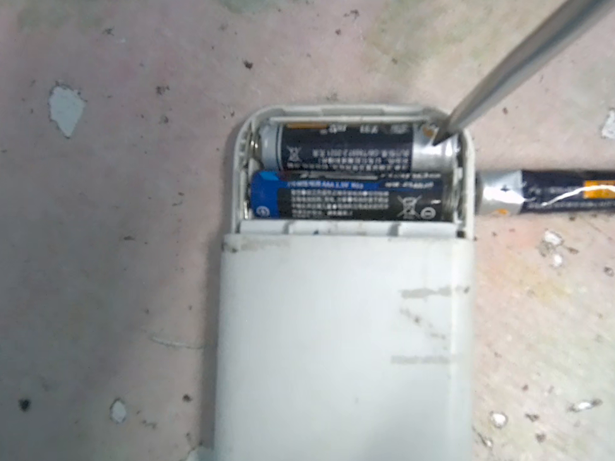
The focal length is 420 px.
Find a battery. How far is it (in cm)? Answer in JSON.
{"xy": [285, 192], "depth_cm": 9.3}
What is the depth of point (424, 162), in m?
0.092
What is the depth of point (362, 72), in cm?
10.8
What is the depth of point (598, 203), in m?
0.098
